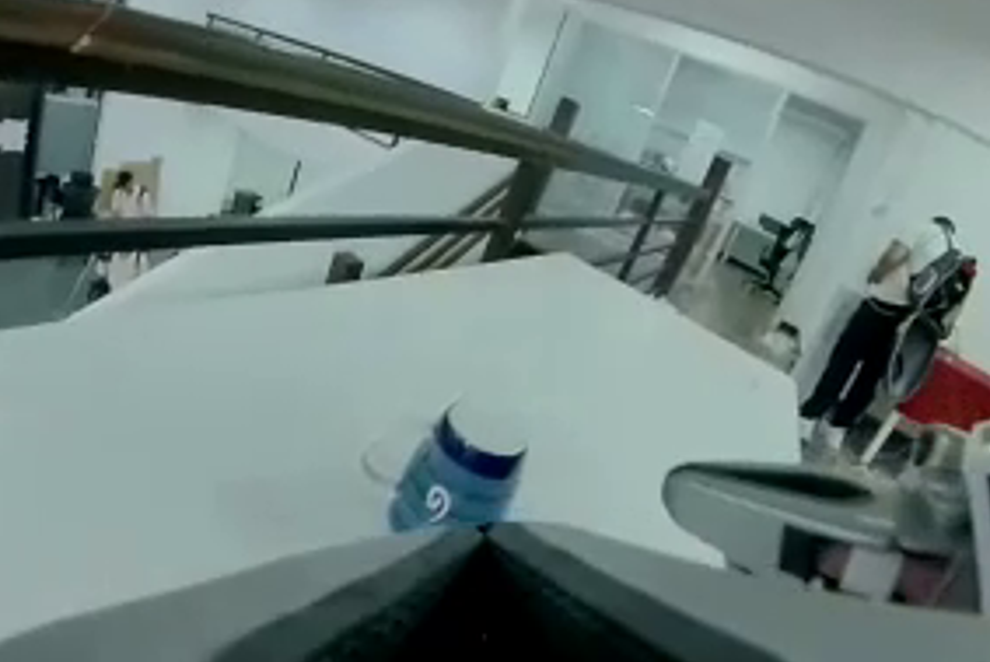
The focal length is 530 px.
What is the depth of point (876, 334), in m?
2.673
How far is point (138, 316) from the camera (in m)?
0.429
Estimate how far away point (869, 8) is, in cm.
303.6
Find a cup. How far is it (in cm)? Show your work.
Position in the image: (467, 467)
Opposite edges: (413, 452), (510, 501)
Span in the image = √((510 - 413)² + (501 - 452)²) = 109 px
Actual span ≈ 6.9 cm
Distance = focal length × actual span / span in the image = 530 × 6.9 / 109 = 33.6 cm
